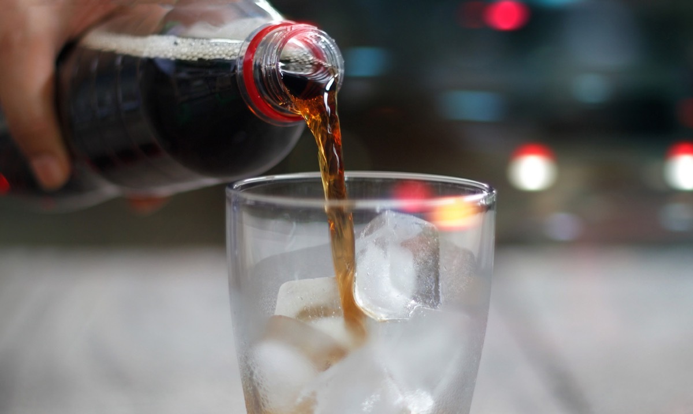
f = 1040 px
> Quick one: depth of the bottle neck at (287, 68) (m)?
0.342 m
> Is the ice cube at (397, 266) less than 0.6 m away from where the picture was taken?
yes
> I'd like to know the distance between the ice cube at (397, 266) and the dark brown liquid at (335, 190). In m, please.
0.036 m
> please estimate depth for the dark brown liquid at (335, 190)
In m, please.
0.316 m
